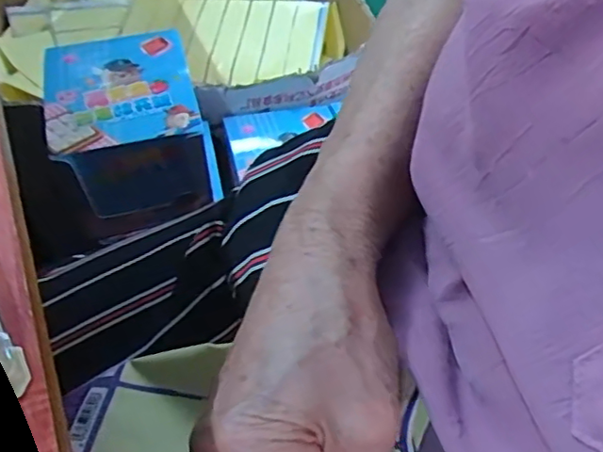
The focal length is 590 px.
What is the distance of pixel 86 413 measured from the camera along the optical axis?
0.297 m

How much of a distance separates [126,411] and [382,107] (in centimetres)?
19.4

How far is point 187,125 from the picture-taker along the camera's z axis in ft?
1.845

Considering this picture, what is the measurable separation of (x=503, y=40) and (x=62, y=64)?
1.753 ft

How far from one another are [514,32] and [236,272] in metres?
0.188

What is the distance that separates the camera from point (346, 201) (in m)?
0.216

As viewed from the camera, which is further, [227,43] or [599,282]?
[227,43]

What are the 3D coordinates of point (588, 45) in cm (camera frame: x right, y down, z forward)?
(7.5, -4.7, 15.4)

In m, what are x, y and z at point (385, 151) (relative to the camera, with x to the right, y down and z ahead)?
(0.033, -0.029, 0.230)

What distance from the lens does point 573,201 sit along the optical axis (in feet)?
0.524

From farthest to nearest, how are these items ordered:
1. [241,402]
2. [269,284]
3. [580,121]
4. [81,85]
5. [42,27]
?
[42,27] → [81,85] → [269,284] → [241,402] → [580,121]

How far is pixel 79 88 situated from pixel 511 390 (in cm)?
51.6

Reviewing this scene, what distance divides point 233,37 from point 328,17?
153 millimetres

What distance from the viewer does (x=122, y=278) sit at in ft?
1.117

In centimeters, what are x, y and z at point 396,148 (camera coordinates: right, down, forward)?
(3.7, -3.1, 23.3)

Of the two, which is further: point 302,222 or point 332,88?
point 332,88

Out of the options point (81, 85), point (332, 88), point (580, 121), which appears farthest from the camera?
point (332, 88)

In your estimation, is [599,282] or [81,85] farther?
[81,85]

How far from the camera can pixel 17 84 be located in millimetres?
801

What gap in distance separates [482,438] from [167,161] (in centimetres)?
45.8

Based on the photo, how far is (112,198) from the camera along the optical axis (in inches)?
23.42

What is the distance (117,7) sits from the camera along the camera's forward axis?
956 mm

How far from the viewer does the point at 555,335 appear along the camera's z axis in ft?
0.540
